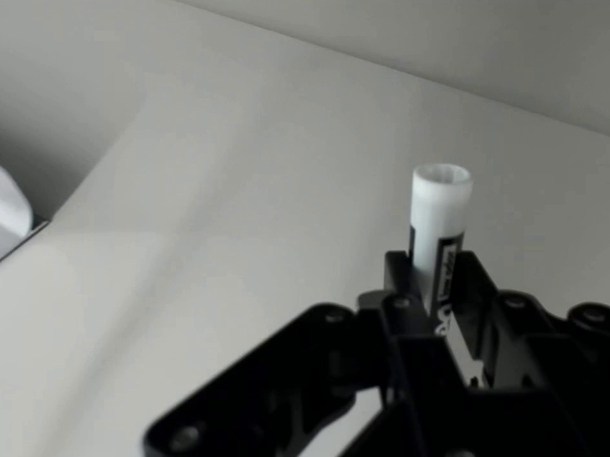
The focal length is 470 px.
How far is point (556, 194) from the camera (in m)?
0.307
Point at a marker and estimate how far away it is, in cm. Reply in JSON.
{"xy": [443, 181], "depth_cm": 14.3}
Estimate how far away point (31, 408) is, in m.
0.204
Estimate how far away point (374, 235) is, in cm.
27.6
